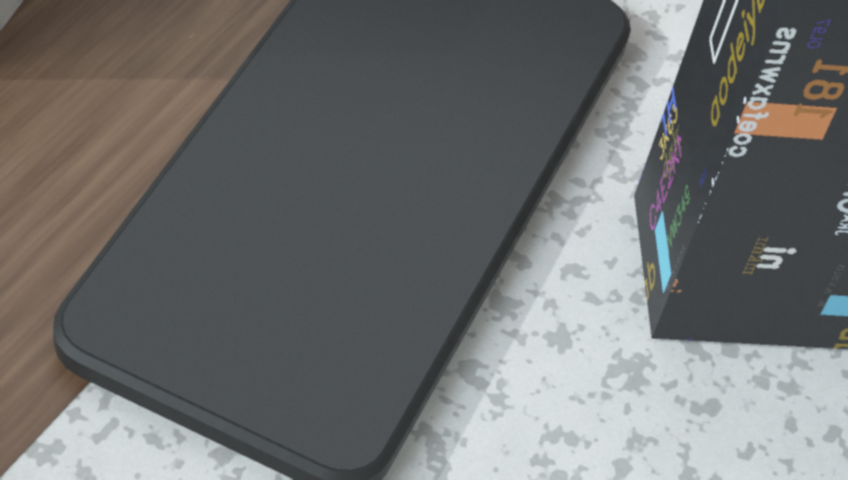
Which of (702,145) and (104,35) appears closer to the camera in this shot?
(702,145)

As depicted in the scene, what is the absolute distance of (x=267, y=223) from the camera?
39.1 centimetres

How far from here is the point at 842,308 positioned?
1.275 feet

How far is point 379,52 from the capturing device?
42.5 cm

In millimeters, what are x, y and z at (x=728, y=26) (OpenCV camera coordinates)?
(57, -40, 352)

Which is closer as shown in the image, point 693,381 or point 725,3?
point 725,3

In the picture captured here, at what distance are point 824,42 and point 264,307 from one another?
12.4 cm

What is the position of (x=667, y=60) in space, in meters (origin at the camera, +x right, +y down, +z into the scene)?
(0.058, -0.043, 0.448)

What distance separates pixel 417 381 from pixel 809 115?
3.66 inches

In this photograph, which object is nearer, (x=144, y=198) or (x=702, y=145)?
(x=702, y=145)

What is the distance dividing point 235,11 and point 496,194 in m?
0.081

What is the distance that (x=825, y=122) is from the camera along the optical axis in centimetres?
34.2

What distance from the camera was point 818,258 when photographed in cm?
37.5

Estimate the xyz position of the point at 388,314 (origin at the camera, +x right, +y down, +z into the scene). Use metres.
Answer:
(-0.007, 0.015, 0.381)

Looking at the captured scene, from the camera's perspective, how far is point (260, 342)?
37.2 cm

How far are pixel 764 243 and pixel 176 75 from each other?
5.49 inches

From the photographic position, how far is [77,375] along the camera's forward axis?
37.0 centimetres

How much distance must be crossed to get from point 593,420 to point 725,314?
0.118 ft

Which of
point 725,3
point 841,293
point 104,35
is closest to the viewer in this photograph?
point 725,3

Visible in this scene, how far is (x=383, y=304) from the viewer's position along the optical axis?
15.04 inches

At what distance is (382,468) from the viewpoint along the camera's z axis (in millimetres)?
360

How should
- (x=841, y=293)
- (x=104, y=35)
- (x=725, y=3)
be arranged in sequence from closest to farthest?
(x=725, y=3)
(x=841, y=293)
(x=104, y=35)

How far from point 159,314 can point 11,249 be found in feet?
0.125
